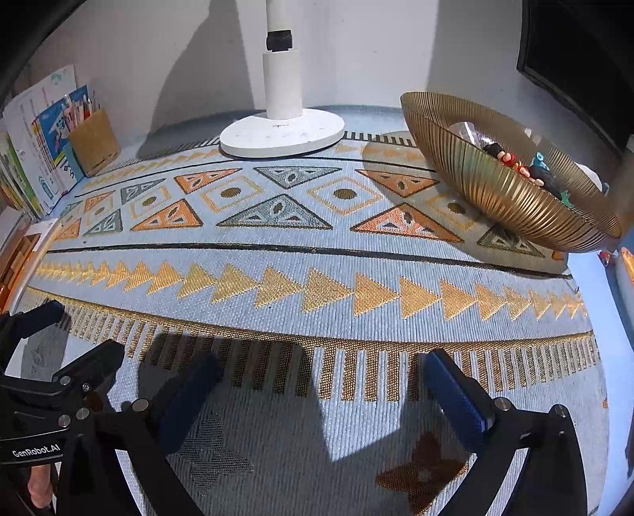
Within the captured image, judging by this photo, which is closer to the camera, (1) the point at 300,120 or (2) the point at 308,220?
(2) the point at 308,220

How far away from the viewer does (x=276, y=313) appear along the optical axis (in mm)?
127

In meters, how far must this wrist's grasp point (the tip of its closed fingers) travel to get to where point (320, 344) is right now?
0.01

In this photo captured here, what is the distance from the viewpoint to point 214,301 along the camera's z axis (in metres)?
0.13

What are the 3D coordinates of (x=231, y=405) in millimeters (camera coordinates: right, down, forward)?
(-41, 58, 98)

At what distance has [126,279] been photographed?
142mm

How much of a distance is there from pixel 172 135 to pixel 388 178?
1.254ft

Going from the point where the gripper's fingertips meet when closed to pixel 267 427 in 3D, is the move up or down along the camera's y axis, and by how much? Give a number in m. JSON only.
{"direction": "down", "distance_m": 0.029}

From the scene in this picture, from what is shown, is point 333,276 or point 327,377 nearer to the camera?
point 327,377

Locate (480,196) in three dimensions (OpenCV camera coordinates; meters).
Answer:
(0.113, -0.059, 0.137)

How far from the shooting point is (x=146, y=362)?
0.354 ft

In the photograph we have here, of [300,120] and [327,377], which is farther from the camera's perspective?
[300,120]

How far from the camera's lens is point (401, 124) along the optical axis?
302 mm

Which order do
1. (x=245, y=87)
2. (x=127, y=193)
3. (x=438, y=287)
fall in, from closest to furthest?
(x=438, y=287) → (x=127, y=193) → (x=245, y=87)

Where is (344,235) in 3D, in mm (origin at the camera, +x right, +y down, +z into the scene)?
(17, -30, 161)

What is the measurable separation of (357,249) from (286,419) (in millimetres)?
107

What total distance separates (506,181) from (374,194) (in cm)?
10.8

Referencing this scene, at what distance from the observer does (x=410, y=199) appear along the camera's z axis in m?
0.19

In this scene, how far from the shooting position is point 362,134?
27.1 cm

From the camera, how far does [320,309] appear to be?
129 millimetres

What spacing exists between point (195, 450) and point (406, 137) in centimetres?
37.6

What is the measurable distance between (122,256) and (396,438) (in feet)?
0.75

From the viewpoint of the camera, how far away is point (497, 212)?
0.440 feet

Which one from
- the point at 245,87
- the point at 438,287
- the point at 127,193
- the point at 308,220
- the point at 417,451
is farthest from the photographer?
the point at 245,87

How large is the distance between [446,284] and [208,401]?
14.8cm

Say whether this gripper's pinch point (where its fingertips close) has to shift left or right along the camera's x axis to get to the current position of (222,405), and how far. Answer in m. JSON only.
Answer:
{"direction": "left", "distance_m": 0.047}

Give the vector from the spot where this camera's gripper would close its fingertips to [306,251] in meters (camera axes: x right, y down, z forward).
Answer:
(-0.009, -0.055, 0.023)
